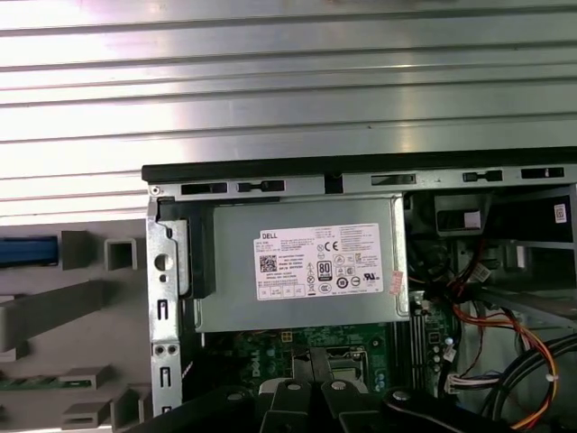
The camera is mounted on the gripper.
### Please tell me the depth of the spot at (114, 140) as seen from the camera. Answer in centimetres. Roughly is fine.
Roughly 38 cm.

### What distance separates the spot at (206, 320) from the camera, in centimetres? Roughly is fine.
21 cm or so.

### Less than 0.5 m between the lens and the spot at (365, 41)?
Yes.

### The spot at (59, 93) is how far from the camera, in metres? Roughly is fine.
Its depth is about 0.38 m.

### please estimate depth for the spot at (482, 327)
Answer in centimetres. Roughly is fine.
Estimated at 35 cm.

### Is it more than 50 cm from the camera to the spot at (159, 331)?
No.

